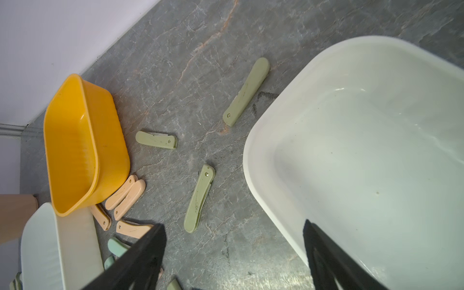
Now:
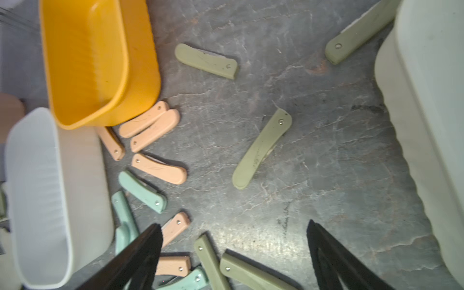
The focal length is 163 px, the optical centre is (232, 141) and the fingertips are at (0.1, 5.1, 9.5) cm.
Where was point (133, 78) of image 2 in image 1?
[103, 168]
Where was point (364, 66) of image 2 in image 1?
[249, 123]
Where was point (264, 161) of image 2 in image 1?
[204, 205]
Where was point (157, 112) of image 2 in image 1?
[129, 184]
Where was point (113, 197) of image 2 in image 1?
[105, 263]
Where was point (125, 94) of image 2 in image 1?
[99, 180]
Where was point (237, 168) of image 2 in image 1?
[186, 216]
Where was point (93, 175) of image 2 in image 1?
[87, 248]
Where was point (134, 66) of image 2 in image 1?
[103, 159]
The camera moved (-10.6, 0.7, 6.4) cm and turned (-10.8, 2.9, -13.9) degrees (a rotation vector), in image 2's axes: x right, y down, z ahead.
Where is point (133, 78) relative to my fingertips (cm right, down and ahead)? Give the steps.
In image 1: (103, 168)
Lens distortion: small
With the camera's turn undone = (103, 168) rotated by (10.8, -2.9, 13.9) degrees = (89, 104)
Disparity in x = 89 - 133 = -44 px
Pixels from centre = 89 - 232 = -143 px
Depth = (focal length × move right - pixels from centre × move ahead) / disparity = (163 × (-10.6) - (-143) × 6.4) / (-44) = (-1727.8 - (-915.2)) / (-44) = -812.6 / (-44) = 18.5 cm
Right of the camera ≈ -11.3 cm
Down from the camera ≈ -6.7 cm
Offset = (right, down, depth) - fingertips = (-11.3, -6.7, 18.5) - (0.1, 5.1, 9.5) = (-11.4, -11.8, 9.0) cm
Between the fingers? no
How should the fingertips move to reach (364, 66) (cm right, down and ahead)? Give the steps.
In image 1: (249, 123)
Lens distortion: small
With the camera's turn undone = (249, 123) rotated by (10.8, -2.9, 13.9) degrees = (249, 95)
Disparity in x = 249 - 364 = -115 px
Pixels from centre = 249 - 232 = 17 px
Depth = (focal length × move right - pixels from centre × move ahead) / disparity = (163 × (-10.6) - 17 × 6.4) / (-115) = (-1727.8 - 108.8) / (-115) = -1836.6 / (-115) = 16.0 cm
Right of the camera ≈ 13.0 cm
Down from the camera ≈ -6.9 cm
Offset = (right, down, depth) - fingertips = (13.0, -6.9, 16.0) - (0.1, 5.1, 9.5) = (12.9, -12.0, 6.5) cm
Between the fingers? no
